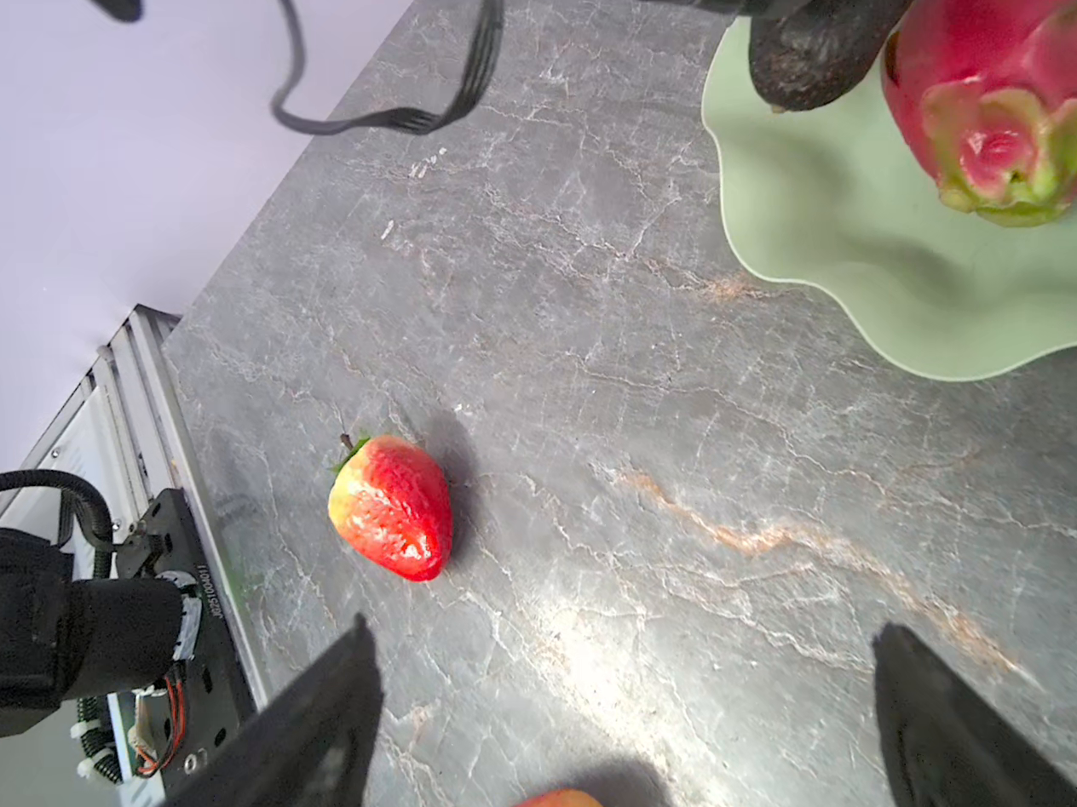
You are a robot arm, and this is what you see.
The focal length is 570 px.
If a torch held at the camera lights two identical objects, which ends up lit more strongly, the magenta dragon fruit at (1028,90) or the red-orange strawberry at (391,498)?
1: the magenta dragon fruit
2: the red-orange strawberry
1

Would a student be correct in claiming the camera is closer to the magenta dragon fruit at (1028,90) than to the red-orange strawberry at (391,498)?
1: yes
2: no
1

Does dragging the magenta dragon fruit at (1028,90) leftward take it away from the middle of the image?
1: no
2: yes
1

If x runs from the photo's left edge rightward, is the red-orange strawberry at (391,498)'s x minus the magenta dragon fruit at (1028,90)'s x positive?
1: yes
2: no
2

